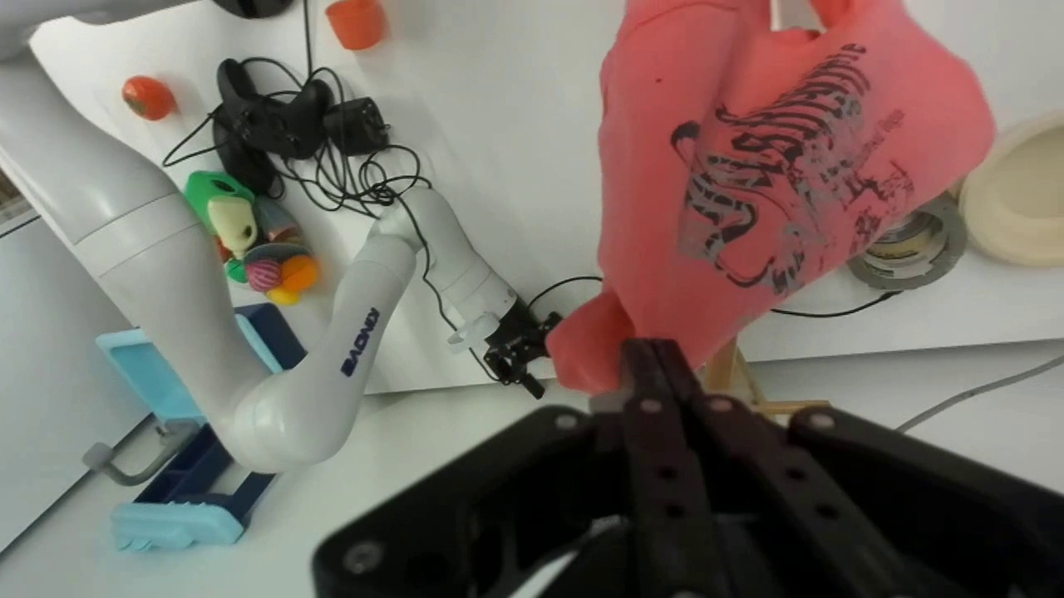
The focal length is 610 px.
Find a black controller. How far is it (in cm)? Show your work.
Position in the image: (278, 127)
Endpoints: (222, 99), (321, 124)
Apparent size = √((321 − 222)² + (124 − 99)²) = 102 px
Physical size ≈ 13.1 cm
Distance from the camera = focal length × physical size / apparent size = 610 × 13.1 / 102 = 78.3 cm
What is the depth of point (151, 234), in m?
0.499
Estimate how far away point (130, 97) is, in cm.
82.7
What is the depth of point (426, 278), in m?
0.855
